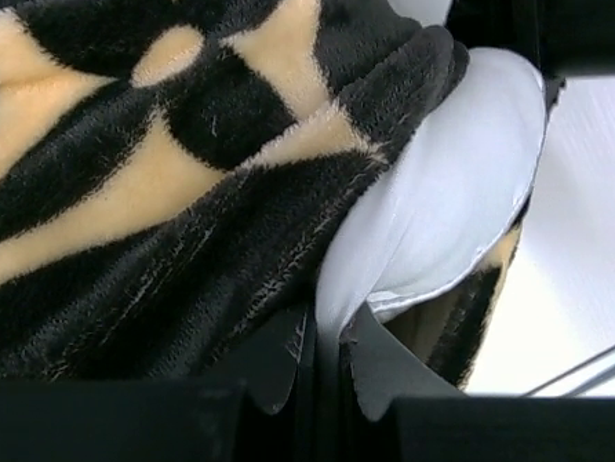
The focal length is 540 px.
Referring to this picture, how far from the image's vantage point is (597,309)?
1.375 feet

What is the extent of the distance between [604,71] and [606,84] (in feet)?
0.671

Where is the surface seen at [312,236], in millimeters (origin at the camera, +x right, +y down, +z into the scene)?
(1, 1, 127)

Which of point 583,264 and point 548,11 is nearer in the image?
point 548,11

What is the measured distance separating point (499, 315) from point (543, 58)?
224 mm

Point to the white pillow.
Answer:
[454, 192]

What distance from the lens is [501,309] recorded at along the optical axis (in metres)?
0.411

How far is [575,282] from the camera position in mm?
417

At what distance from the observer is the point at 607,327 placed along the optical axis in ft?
1.379

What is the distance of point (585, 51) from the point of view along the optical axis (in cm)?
23.4

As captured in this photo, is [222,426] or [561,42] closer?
[222,426]

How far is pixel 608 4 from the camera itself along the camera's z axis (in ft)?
0.723

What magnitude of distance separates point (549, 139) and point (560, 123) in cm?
1.6

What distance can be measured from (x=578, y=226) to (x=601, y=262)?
35mm

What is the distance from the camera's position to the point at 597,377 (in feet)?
1.378

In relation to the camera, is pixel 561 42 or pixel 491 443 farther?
pixel 561 42

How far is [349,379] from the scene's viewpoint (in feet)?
0.263

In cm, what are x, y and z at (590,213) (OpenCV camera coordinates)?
(22.3, -1.4, 41.6)
